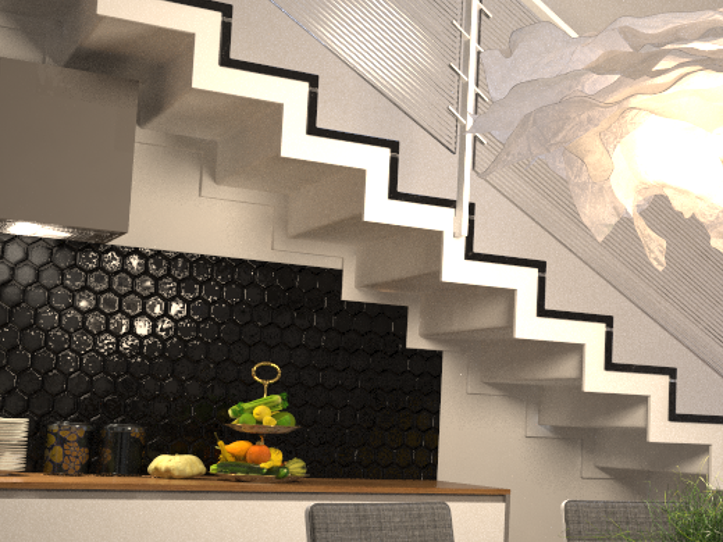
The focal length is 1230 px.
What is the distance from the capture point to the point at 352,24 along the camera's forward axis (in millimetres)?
4024

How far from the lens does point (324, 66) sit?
501 centimetres

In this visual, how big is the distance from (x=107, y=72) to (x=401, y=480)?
191cm

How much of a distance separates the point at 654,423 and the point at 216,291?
67.4 inches

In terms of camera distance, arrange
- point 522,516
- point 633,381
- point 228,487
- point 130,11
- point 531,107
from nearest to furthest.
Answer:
point 531,107
point 130,11
point 228,487
point 633,381
point 522,516

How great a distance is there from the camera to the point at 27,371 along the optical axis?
443 cm

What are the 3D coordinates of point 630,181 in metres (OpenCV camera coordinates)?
(0.57, -0.19, 2.56)

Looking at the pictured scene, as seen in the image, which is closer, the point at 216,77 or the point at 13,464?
the point at 216,77

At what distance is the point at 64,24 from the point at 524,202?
1.77 metres

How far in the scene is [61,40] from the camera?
4.59 m

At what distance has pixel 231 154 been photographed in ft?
15.1

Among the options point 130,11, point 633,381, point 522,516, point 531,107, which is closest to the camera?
point 531,107

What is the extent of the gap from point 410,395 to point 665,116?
9.16 feet

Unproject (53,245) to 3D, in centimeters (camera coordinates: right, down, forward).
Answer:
(-108, -9, 451)

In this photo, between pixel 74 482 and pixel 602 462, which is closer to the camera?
pixel 74 482

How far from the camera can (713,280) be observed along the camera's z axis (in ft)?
14.8

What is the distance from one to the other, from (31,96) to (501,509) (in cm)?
215

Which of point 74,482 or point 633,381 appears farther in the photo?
point 633,381

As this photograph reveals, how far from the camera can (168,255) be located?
4670mm

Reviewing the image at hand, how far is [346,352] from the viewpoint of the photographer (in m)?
4.92

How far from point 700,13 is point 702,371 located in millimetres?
3616

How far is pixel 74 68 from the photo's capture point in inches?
179

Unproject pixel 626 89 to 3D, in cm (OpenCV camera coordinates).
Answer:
(53, -36, 243)
